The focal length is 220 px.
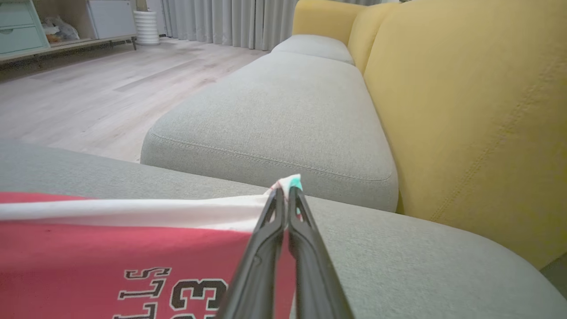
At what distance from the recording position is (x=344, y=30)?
2144 mm

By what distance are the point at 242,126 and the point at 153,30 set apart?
3088 mm

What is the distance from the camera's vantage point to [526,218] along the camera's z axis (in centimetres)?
34.3

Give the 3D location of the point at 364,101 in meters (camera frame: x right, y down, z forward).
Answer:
(0.264, -0.248, 0.714)

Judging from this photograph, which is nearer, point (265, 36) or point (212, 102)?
point (212, 102)

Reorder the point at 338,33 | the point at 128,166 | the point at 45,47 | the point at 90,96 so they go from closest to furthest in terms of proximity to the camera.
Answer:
the point at 128,166 < the point at 90,96 < the point at 45,47 < the point at 338,33

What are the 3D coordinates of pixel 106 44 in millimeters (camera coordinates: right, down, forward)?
(-2074, -1562, 2462)

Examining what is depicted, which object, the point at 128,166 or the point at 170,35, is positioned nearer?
the point at 128,166

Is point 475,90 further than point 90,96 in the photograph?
No

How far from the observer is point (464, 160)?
35.3 cm

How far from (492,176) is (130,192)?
1.669 feet

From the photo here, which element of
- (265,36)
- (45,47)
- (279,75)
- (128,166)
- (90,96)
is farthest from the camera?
(265,36)

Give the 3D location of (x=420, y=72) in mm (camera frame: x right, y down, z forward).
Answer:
(342, -262, 537)

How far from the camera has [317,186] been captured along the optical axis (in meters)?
0.422

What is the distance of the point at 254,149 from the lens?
433 mm

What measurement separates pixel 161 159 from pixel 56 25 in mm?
2455

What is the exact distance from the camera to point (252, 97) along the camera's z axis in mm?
576

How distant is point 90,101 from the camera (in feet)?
4.198

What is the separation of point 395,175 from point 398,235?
0.224 metres

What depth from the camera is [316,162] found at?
16.67 inches

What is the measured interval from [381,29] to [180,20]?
10.439 feet

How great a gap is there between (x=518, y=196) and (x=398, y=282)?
29.3 centimetres

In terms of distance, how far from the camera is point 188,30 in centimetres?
311.5
